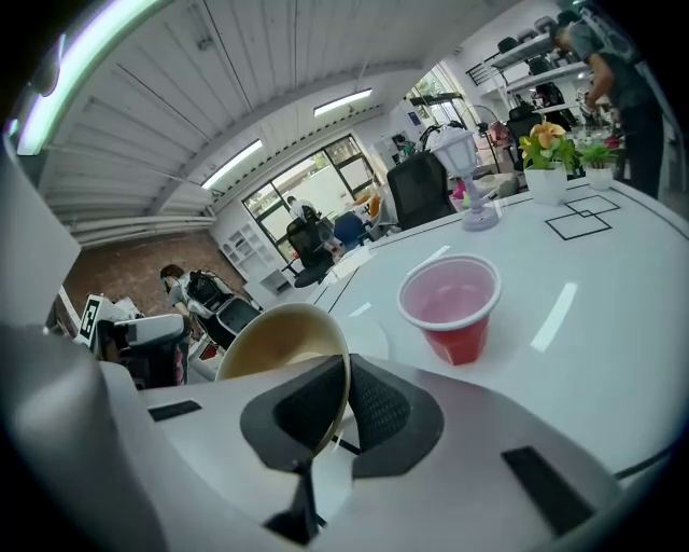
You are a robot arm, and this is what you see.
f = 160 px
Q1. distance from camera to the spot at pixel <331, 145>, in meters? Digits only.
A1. 3.6

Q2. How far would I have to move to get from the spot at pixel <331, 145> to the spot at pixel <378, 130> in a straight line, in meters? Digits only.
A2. 1.3

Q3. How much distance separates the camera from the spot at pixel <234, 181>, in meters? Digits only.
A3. 3.1

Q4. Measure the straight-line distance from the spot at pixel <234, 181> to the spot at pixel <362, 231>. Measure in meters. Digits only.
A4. 3.4

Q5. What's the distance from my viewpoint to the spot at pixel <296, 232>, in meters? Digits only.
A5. 2.3

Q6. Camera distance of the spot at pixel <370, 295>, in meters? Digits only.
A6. 0.3

